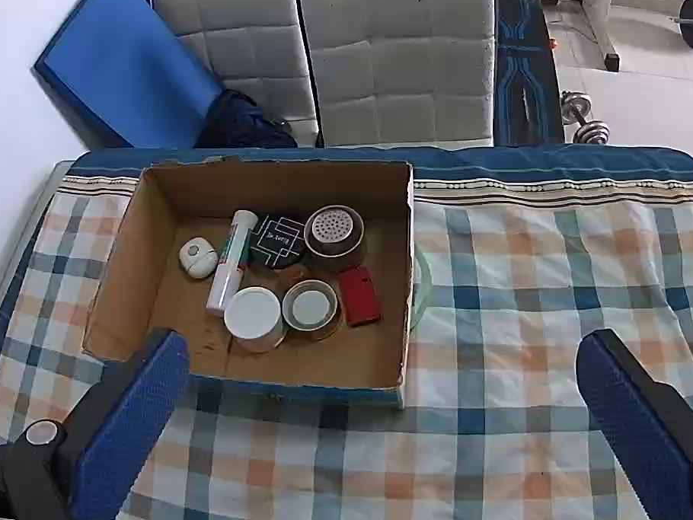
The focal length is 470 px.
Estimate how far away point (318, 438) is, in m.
0.444
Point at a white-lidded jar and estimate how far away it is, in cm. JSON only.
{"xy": [253, 314], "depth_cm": 50.2}
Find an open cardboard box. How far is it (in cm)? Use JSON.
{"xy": [133, 274], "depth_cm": 51.0}
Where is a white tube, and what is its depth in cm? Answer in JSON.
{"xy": [231, 263], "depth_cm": 54.5}
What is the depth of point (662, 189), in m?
0.561
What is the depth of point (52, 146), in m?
0.751
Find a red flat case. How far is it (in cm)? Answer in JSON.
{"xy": [361, 296], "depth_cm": 53.5}
